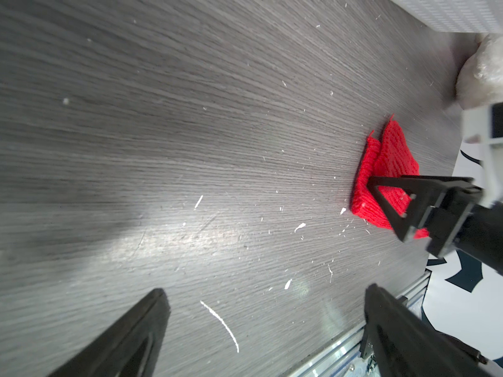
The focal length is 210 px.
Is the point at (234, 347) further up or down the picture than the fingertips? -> Down
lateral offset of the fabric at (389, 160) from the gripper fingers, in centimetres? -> Right 16.5 centimetres
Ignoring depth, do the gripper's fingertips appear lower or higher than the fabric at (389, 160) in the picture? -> Lower
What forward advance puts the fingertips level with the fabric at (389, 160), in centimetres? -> Approximately 19.4 centimetres
